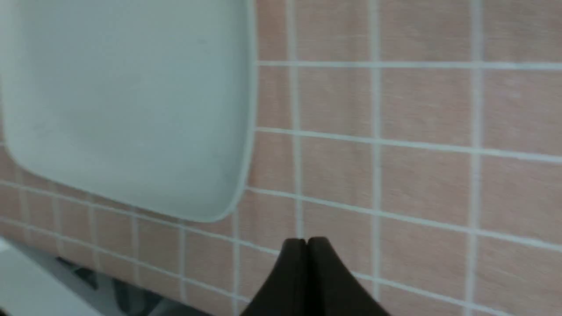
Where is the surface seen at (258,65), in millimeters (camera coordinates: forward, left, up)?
(245, 19, 62)

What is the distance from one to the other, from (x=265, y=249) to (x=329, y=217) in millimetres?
54

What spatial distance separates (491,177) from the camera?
197 mm

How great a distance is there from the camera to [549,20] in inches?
6.97

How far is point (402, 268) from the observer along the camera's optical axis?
0.741 feet

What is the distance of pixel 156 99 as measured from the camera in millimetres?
285

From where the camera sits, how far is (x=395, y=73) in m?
0.210

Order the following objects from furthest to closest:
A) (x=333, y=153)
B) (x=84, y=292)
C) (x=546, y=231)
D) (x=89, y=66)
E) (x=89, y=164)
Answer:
(x=84, y=292) → (x=89, y=164) → (x=89, y=66) → (x=333, y=153) → (x=546, y=231)

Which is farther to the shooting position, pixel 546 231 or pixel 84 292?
pixel 84 292

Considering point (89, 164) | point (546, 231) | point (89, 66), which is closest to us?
point (546, 231)

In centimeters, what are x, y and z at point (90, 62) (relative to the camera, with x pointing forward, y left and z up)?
(30.7, 15.3, 7.8)

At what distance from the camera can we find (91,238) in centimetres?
35.5

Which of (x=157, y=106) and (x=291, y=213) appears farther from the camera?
(x=157, y=106)

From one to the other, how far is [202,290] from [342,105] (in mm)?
177

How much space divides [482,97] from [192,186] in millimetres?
193

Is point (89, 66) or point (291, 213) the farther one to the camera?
point (89, 66)

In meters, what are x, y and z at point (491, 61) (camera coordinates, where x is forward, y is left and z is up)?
(0.190, -0.095, 0.049)

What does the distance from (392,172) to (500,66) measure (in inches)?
2.88

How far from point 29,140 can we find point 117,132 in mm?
99

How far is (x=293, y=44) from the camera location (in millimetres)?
233

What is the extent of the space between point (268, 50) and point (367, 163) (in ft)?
0.296

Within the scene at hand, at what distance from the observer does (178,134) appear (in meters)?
0.283

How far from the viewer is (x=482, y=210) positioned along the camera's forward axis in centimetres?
20.2
